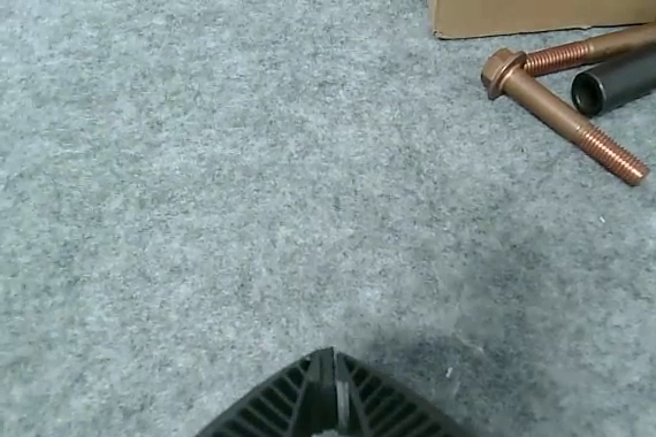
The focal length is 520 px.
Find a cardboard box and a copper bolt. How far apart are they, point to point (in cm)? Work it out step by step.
Cardboard box: pixel (456, 17), depth ≈ 22.3 cm
Copper bolt: pixel (502, 75), depth ≈ 20.5 cm
Gap across the image ≈ 3.5 cm
Depth gap = 22.3 - 20.5 = 1.8 cm
Distance = √(gap across the image² + depth gap²) = √(3.5² + 1.8²) = 3.9 cm
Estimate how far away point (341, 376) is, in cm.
12.3
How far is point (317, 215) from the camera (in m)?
0.19
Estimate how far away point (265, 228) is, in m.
0.19
